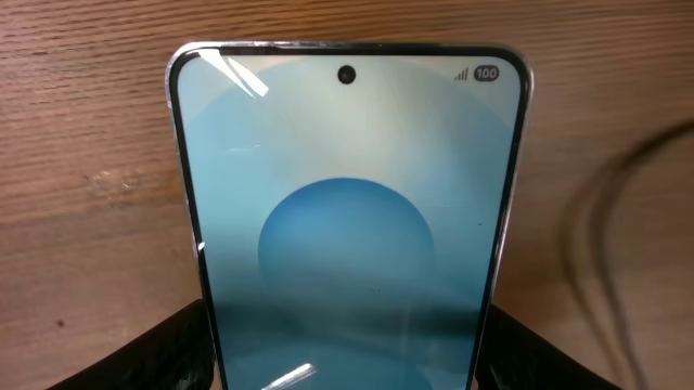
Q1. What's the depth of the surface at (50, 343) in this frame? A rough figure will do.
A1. 16 cm

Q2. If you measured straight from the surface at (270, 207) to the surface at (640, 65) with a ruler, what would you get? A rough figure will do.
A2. 19 cm

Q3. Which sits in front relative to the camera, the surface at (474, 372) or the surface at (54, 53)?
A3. the surface at (474, 372)

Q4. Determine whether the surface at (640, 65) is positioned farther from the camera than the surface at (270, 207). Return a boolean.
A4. true

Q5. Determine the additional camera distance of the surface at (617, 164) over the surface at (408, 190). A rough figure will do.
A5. 10 cm

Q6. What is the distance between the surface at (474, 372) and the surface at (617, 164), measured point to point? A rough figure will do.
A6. 15 cm

